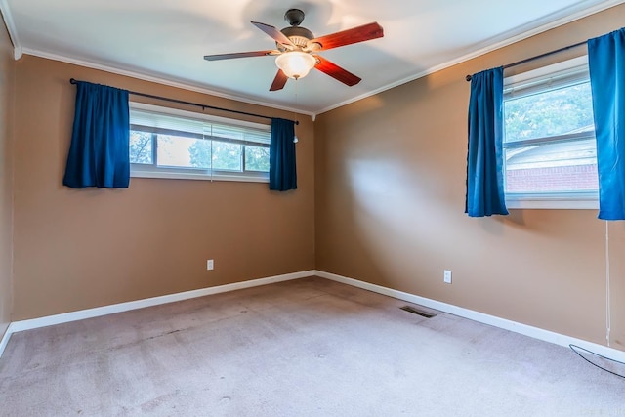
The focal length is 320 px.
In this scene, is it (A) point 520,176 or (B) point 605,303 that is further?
(A) point 520,176

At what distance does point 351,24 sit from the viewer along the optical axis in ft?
8.11

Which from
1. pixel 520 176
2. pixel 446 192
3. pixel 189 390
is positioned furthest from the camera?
pixel 446 192

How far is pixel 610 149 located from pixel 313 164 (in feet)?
11.1

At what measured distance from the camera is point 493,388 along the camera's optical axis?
1.89 meters

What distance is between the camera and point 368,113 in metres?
4.01

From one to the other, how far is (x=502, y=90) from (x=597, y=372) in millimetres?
2174

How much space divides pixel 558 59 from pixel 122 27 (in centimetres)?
342

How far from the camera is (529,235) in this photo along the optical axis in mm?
2621

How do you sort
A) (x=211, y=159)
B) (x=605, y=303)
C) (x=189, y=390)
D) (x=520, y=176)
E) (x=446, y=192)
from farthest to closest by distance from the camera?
(x=211, y=159), (x=446, y=192), (x=520, y=176), (x=605, y=303), (x=189, y=390)

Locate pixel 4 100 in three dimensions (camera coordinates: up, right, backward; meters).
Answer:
(0.82, -2.34, -2.41)

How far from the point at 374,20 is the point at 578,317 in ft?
8.92

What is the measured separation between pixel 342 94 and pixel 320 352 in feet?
9.95

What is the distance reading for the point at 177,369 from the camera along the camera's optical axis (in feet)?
6.93

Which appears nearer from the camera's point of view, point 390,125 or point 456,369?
point 456,369

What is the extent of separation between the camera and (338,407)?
67.7 inches

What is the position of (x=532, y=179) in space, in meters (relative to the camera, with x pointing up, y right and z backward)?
(0.24, 1.82, -2.61)

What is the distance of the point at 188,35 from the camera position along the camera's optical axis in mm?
2617

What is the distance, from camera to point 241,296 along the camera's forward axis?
147 inches

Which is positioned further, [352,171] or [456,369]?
[352,171]

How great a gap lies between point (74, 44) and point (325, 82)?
237cm

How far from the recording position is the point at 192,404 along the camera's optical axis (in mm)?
1739

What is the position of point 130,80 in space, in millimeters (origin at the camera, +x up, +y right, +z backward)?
(1346, -1916, -3330)
